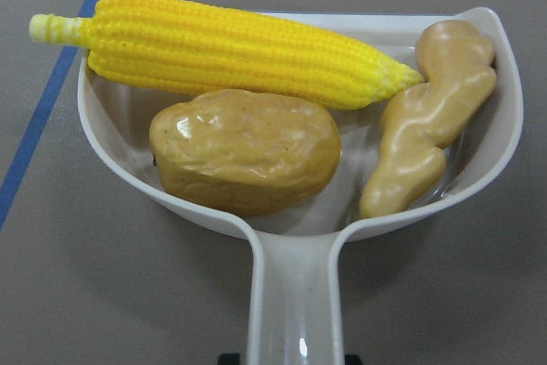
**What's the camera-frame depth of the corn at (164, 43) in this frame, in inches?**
About 8.2 in from the camera.

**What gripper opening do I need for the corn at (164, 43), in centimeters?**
About 4.0 cm.

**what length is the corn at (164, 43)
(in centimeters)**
I'd put the corn at (164, 43) at 19.8 cm.

